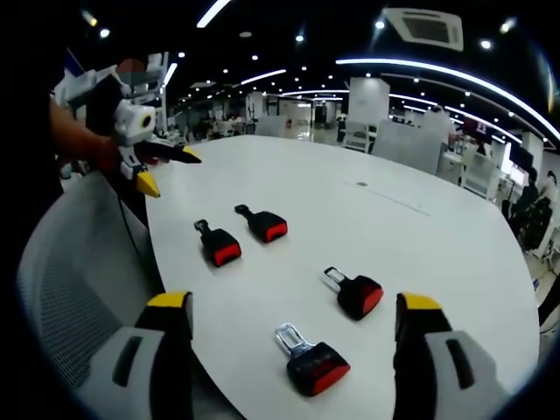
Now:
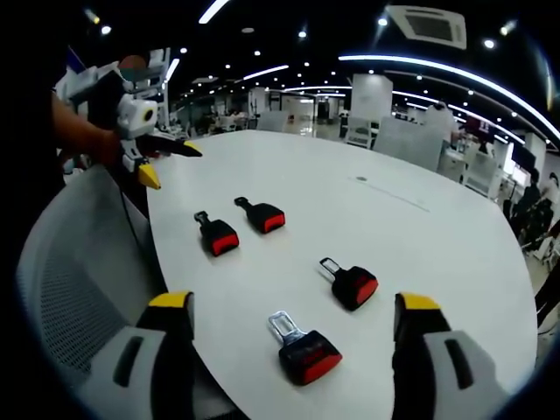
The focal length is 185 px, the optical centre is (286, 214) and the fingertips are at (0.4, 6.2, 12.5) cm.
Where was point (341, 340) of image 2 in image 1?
[347, 350]
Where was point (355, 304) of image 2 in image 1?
[361, 313]
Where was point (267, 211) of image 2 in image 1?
[269, 219]
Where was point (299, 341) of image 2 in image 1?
[307, 353]
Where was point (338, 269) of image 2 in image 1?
[343, 279]
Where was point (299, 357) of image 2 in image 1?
[309, 369]
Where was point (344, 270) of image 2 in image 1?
[349, 280]
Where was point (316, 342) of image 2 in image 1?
[324, 354]
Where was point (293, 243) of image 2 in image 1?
[295, 252]
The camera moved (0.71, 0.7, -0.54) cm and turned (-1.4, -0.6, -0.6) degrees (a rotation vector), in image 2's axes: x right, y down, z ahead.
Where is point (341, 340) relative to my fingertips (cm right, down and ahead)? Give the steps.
In image 1: (347, 350)
Lens distortion: too large to triangulate
Depth ≈ 16.4 cm
Right of the camera ≈ 6.1 cm
Down from the camera ≈ 14.0 cm
Offset = (right, down, depth) - fingertips = (6.1, 14.0, 16.4) - (0.4, 6.2, 12.5) = (5.7, 7.8, 3.9) cm
Between the fingers? no
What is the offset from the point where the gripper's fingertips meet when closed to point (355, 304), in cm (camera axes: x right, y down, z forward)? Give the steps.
In image 1: (361, 313)
Lens distortion: too large to triangulate
Depth ≈ 19.1 cm
Right of the camera ≈ 8.2 cm
Down from the camera ≈ 10.7 cm
Offset = (right, down, depth) - fingertips = (8.2, 10.7, 19.1) - (0.4, 6.2, 12.5) = (7.8, 4.5, 6.6) cm
Between the fingers? no
